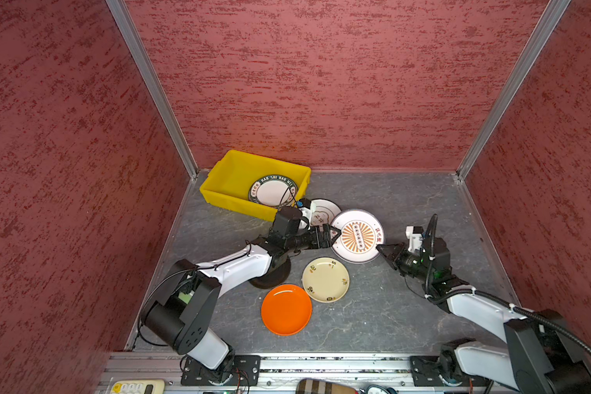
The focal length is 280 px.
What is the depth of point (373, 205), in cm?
113.6
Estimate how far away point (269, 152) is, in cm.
120.7
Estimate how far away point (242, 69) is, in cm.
92.6
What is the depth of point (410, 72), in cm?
93.6
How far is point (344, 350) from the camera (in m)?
0.794
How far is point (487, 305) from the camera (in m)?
0.540
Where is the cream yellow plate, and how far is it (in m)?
(325, 279), 0.917 m
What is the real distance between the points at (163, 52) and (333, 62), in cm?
54.1
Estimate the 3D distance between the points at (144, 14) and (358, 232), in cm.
90.6
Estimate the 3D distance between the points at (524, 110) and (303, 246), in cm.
85.3
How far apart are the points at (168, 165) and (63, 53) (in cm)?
49.6
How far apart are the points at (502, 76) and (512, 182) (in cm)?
36.7
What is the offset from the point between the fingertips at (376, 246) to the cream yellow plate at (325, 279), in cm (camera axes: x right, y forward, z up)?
-15.9, 3.6, -11.5
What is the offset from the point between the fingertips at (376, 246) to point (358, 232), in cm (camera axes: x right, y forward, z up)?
-5.3, 2.5, 4.0
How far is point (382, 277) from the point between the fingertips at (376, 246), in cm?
12.9
